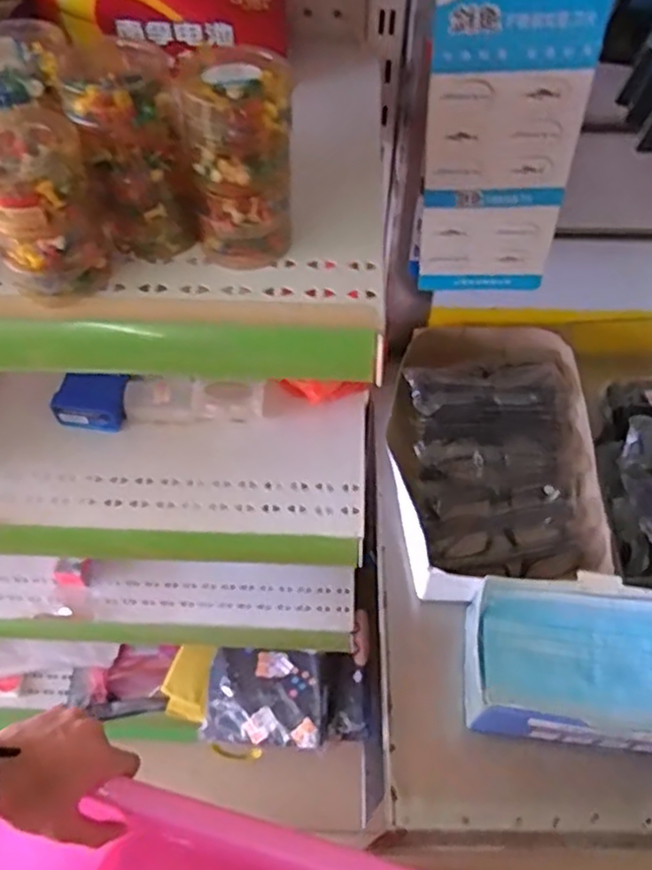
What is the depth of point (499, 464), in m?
0.63
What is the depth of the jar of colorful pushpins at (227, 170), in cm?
38.6
